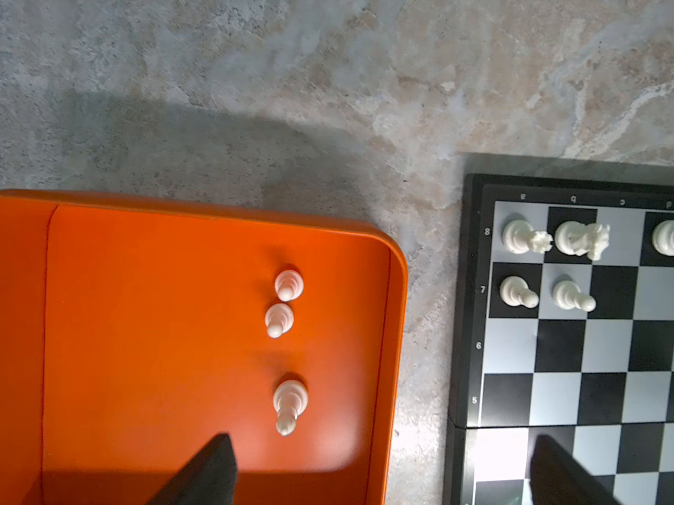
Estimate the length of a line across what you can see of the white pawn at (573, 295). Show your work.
True size: about 2.2 cm
Endpoints: (553, 293), (593, 298)
Size in pixels = sqrt((593 - 553)^2 + (298 - 293)^2) = 40 px
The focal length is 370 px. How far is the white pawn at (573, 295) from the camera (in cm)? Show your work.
Distance from the camera = focal length * true size / size in pixels = 370 * 2.2 / 40 = 20.4 cm
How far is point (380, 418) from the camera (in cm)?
20.7
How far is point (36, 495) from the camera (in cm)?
20.6
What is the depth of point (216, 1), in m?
0.200
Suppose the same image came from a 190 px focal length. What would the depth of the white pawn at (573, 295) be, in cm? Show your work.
Distance from the camera = focal length * true size / size in pixels = 190 * 2.2 / 40 = 10.5 cm
